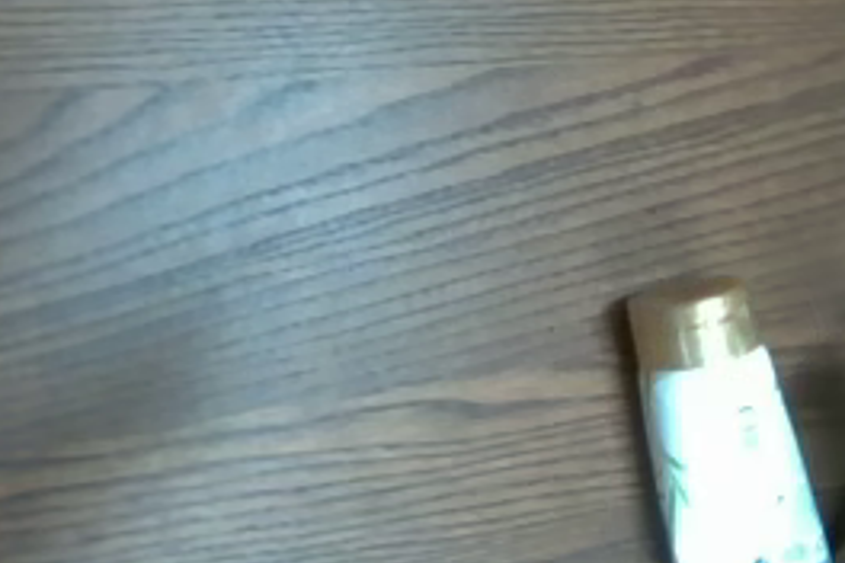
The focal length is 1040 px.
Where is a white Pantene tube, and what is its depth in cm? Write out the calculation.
Location: (747, 535)
Endpoints: (665, 511), (806, 480)
Apparent size = sqrt((806 - 665)**2 + (511 - 480)**2) = 144 px
Physical size ~ 5.5 cm
Depth = focal length * physical size / apparent size = 1040 * 5.5 / 144 = 39.7 cm
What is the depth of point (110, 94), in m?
0.363
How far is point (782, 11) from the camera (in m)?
0.472
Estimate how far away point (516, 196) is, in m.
0.413
